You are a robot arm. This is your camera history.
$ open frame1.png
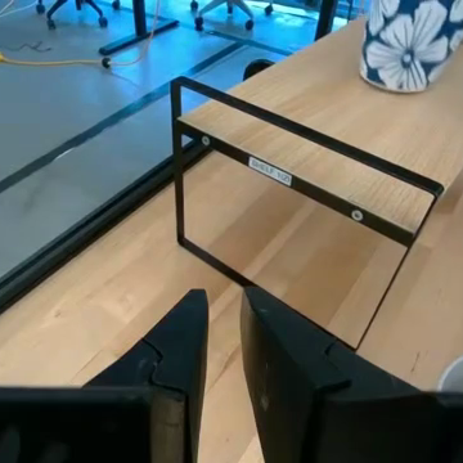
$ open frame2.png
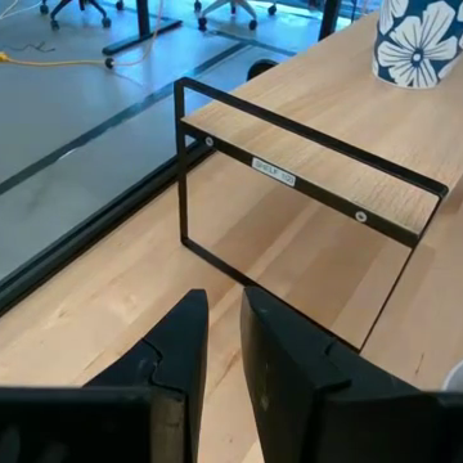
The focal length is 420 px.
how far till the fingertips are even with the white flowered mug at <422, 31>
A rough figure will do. 28 centimeters
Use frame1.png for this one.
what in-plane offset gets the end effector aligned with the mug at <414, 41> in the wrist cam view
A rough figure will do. right by 18 centimeters, then up by 9 centimeters
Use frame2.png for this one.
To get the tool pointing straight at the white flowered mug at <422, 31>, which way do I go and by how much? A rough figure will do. right by 18 centimeters, then up by 10 centimeters
